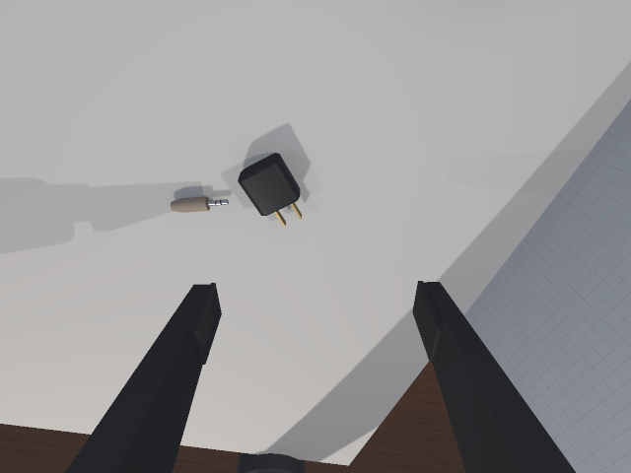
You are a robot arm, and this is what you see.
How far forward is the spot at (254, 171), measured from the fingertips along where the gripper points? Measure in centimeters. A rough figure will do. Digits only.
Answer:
11
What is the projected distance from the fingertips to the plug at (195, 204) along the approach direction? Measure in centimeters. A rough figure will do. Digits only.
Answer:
12
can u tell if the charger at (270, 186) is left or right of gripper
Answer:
left
